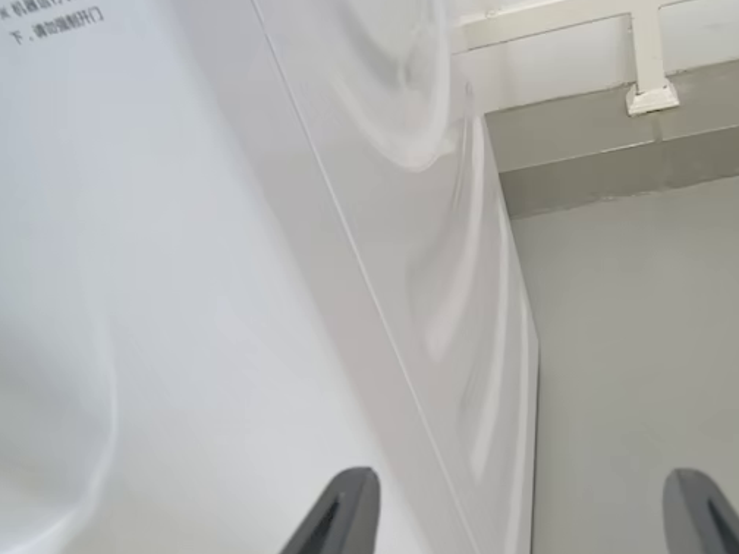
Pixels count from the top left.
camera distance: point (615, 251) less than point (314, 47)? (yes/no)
no
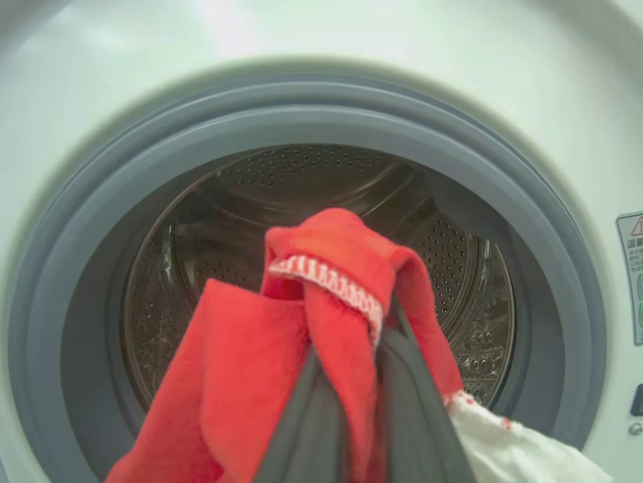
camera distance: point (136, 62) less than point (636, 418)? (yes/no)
yes
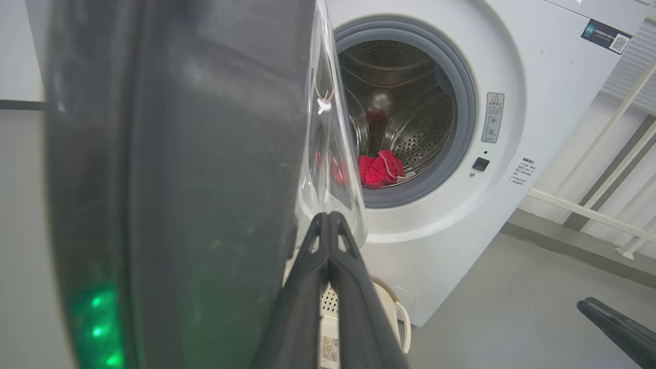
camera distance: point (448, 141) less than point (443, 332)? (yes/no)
yes
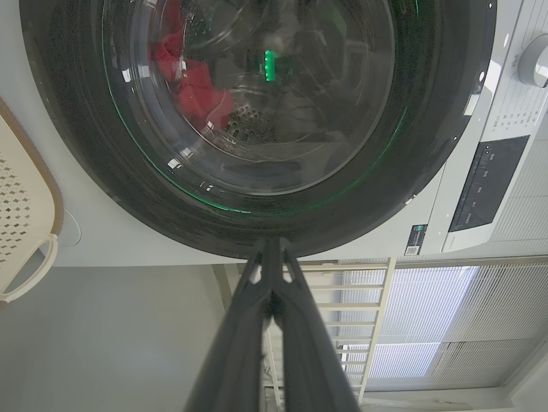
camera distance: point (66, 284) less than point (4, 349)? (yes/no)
no
